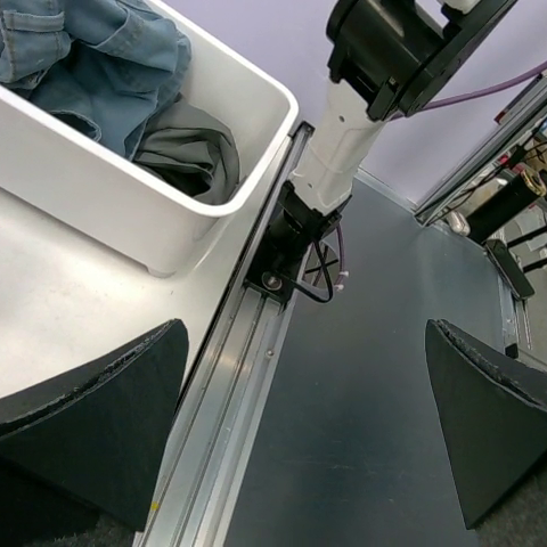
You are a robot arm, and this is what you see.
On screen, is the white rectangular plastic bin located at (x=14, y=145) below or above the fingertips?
In the picture, the white rectangular plastic bin located at (x=14, y=145) is above the fingertips.

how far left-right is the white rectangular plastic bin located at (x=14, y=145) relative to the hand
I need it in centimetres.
The side offset from the fingertips to the white rectangular plastic bin located at (x=14, y=145) works out to 28.7 cm to the left.

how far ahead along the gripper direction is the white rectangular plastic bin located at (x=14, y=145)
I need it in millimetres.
Along the gripper's pointing direction, the white rectangular plastic bin located at (x=14, y=145) lies ahead of the fingertips by 272 mm.

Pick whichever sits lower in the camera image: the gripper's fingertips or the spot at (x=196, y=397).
In the camera image, the spot at (x=196, y=397) appears lower than the gripper's fingertips.

